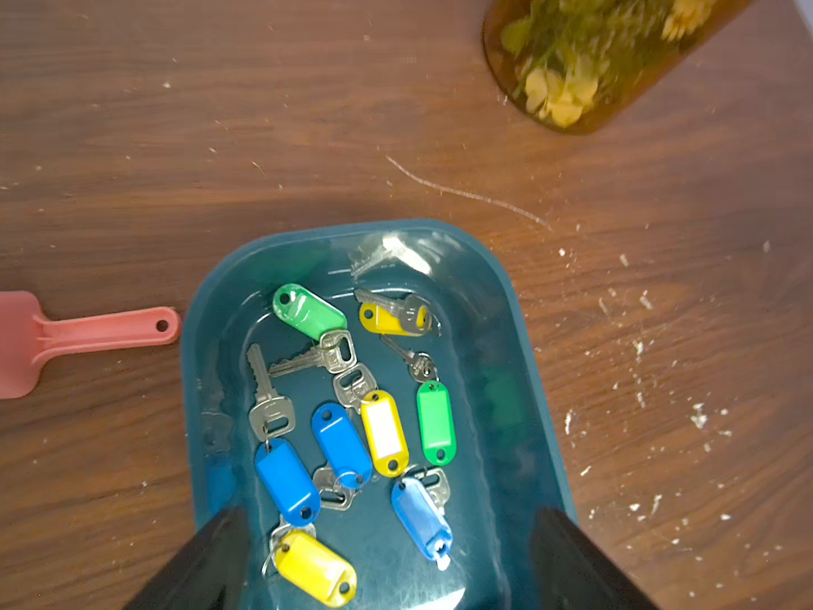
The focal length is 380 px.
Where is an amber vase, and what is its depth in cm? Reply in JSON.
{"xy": [603, 9], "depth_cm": 24.5}
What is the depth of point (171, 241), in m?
0.235
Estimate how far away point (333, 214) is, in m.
0.263
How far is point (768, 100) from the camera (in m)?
0.413
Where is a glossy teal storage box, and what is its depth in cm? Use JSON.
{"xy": [401, 256], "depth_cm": 22.3}
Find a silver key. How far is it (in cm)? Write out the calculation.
Pixel: (323, 354)
Endpoints: (278, 376), (352, 343)
Apparent size = sqrt((352 - 278)**2 + (376 - 343)**2) = 81 px
Actual size ~ 4.8 cm
Depth = focal length * actual size / apparent size = 380 * 4.8 / 81 = 22.5 cm
